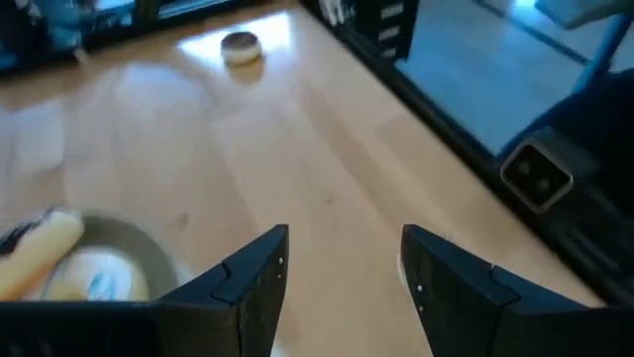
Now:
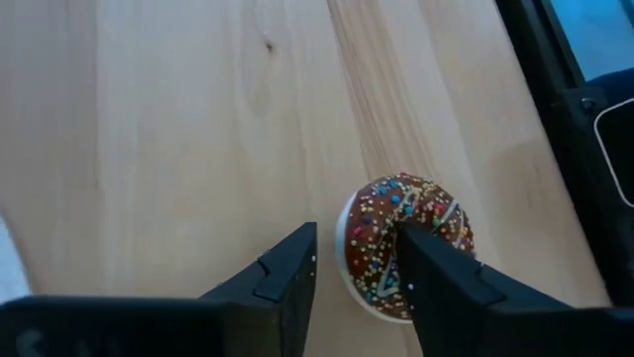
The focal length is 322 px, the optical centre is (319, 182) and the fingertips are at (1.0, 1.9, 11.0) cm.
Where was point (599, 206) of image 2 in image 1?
[535, 216]
